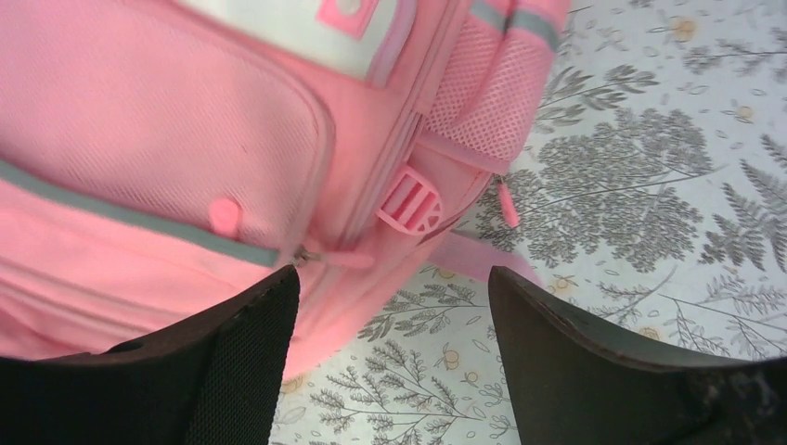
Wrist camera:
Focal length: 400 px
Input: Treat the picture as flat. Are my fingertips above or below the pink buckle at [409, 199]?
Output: In the picture, the fingertips are below the pink buckle at [409, 199].
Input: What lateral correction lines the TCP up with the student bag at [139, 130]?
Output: About 12.4 centimetres left, I think.
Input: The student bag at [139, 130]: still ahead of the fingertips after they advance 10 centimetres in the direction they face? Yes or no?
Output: No
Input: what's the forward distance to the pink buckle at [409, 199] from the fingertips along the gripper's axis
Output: About 6.2 centimetres along the axis.
